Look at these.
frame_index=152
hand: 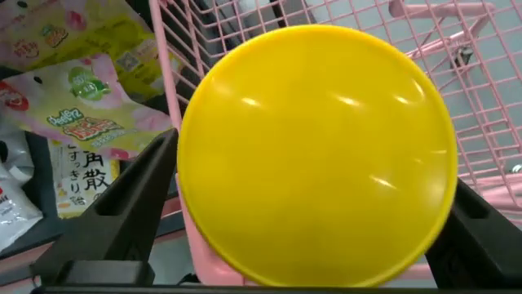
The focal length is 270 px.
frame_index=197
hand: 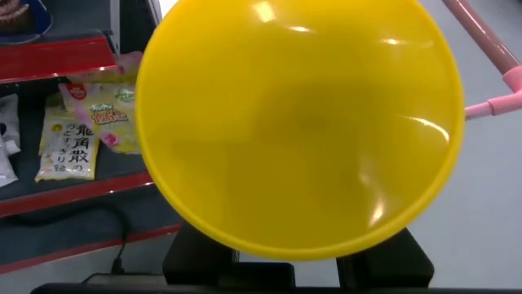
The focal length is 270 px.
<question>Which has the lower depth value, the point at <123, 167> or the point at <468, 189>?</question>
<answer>the point at <123, 167></answer>
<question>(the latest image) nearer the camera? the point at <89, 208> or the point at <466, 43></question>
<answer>the point at <89, 208></answer>
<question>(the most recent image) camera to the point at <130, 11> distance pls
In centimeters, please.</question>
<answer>approx. 54.1 centimetres</answer>
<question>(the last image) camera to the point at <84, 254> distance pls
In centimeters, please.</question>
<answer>approx. 102.2 centimetres</answer>
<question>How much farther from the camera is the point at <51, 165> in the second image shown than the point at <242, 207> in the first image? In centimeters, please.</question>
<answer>58.4 centimetres</answer>
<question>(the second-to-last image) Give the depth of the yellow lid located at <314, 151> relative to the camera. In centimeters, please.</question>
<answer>approx. 6.6 centimetres</answer>
